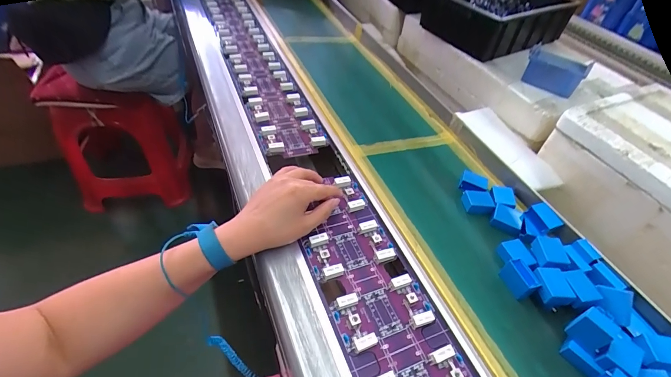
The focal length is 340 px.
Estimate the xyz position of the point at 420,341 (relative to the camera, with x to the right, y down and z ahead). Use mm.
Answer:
(86, 154, 338)

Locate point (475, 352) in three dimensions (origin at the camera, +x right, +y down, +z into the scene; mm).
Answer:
(139, 162, 332)

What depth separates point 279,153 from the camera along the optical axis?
1.744 feet

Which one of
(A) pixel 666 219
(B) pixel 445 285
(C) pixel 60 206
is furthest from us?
(C) pixel 60 206

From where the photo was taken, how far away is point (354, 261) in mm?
395

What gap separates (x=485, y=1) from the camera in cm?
70.8

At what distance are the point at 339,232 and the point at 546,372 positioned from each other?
0.859 feet

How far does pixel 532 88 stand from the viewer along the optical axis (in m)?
0.593

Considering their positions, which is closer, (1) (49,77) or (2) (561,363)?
(2) (561,363)

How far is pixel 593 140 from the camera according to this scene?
0.484m

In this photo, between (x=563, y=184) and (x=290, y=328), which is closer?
(x=290, y=328)

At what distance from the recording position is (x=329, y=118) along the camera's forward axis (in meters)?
0.615

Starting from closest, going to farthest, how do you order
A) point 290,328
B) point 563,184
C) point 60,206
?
1. point 290,328
2. point 563,184
3. point 60,206

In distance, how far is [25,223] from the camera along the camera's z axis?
142.1cm

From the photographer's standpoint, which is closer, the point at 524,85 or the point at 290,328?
the point at 290,328

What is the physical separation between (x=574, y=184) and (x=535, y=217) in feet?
0.573

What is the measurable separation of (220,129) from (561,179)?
0.560 metres

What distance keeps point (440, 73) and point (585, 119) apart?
1.080ft

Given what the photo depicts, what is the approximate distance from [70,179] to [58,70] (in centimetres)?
47.9

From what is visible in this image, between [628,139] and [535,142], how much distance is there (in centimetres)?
13.5

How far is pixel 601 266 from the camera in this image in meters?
0.374

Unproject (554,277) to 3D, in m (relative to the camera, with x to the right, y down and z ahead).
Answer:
(0.234, 0.096, 0.357)

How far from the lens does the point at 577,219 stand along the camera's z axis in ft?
1.808
